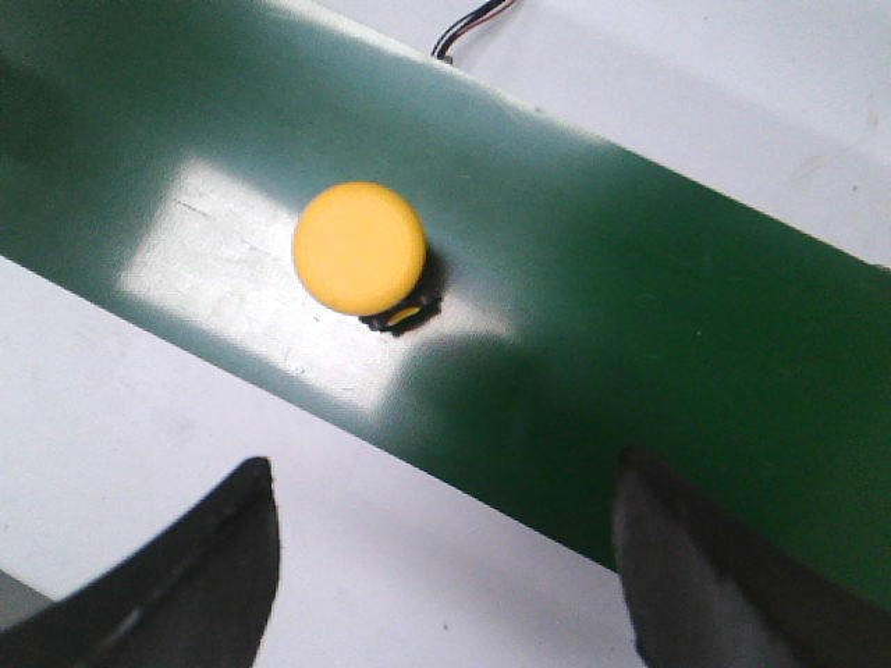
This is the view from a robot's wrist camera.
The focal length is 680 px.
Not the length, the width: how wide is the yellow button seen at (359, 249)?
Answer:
3.6 centimetres
